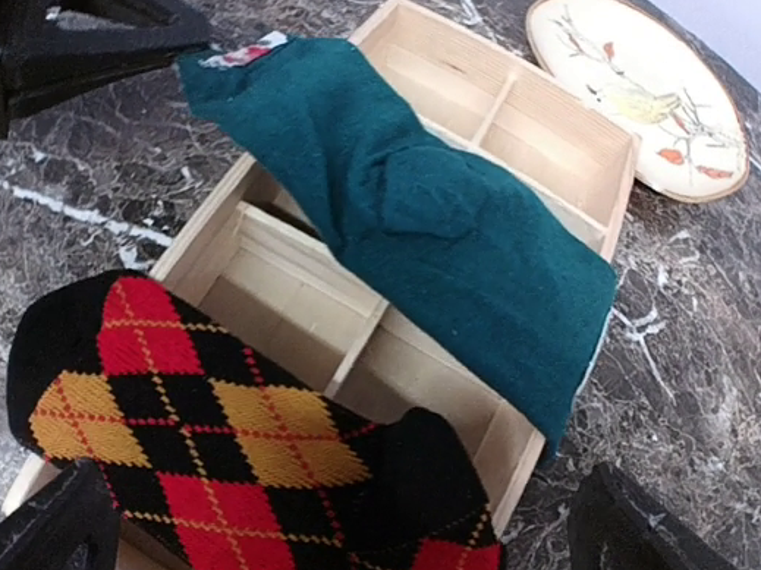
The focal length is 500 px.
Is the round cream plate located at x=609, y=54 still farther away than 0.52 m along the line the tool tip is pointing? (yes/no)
no

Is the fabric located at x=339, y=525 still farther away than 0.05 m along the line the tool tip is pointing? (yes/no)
no

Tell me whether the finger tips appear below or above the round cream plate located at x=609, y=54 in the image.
The finger tips appear below the round cream plate located at x=609, y=54 in the image.

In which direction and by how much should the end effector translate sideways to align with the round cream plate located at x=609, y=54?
20.3 cm right or so.

